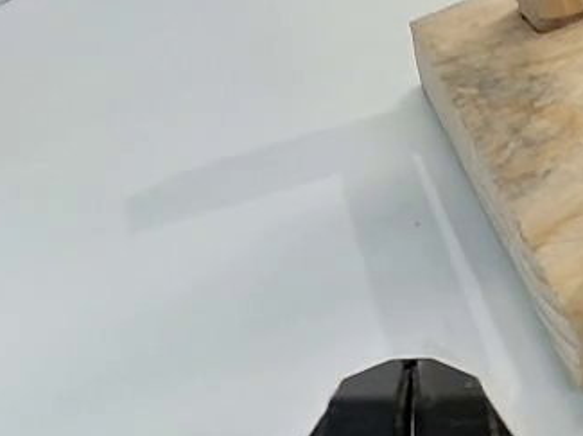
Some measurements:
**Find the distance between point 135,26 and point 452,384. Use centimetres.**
30 cm.

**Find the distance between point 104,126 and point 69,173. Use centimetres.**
3 cm.

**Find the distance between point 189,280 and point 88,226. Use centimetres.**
6 cm.

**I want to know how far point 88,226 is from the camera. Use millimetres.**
228 mm.

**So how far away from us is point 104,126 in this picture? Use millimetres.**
273 mm.

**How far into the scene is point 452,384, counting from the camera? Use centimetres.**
8 cm.

